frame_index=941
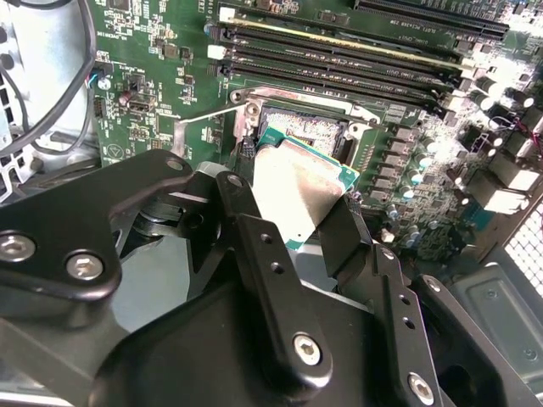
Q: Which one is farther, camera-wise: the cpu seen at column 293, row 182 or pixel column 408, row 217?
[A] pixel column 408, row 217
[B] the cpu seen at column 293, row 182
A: A
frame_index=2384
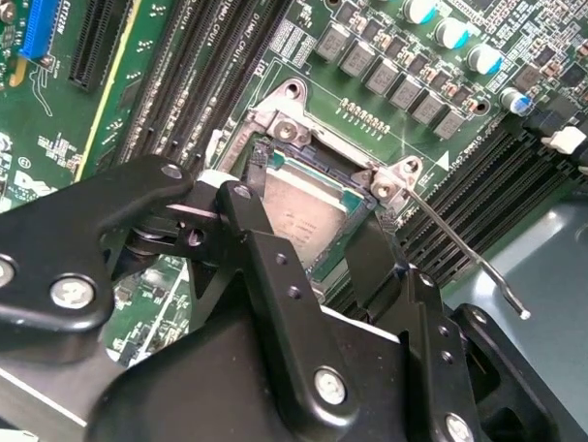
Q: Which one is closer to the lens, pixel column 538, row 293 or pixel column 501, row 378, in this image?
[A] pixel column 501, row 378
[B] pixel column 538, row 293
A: A
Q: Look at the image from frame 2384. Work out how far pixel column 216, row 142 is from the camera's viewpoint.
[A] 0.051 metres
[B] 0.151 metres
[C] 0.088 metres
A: B
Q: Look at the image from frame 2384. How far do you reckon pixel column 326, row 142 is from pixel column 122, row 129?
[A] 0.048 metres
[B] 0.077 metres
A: B
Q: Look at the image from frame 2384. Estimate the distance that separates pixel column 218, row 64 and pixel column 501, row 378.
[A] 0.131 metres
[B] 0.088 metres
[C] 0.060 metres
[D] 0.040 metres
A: A
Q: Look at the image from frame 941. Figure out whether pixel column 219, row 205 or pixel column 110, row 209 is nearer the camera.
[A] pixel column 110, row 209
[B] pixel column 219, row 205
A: A
